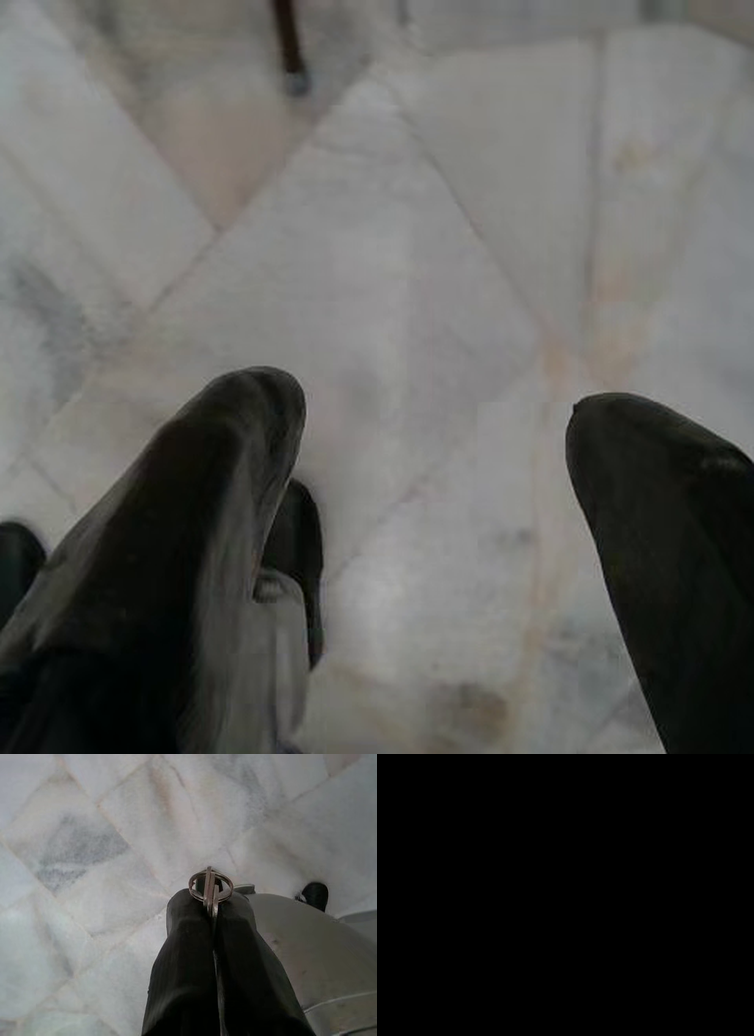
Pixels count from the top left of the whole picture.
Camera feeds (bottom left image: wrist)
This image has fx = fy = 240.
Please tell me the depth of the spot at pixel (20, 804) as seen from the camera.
59.7 cm
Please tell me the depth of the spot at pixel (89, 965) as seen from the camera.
67.2 cm
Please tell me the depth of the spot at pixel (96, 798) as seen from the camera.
58.8 cm
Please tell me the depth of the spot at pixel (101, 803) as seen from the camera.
58.9 cm
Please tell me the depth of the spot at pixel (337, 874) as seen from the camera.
60.5 cm
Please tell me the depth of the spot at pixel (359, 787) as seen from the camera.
56.6 cm
